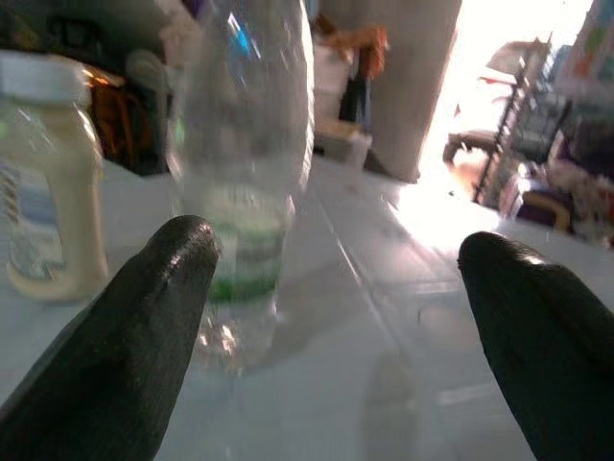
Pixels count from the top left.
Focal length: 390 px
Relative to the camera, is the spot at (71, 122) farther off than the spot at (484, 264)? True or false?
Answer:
true
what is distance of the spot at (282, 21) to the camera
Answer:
16.5 cm
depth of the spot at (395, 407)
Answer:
21.1 cm
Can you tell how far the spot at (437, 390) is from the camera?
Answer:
22.9 cm
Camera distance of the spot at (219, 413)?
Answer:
18.8 cm
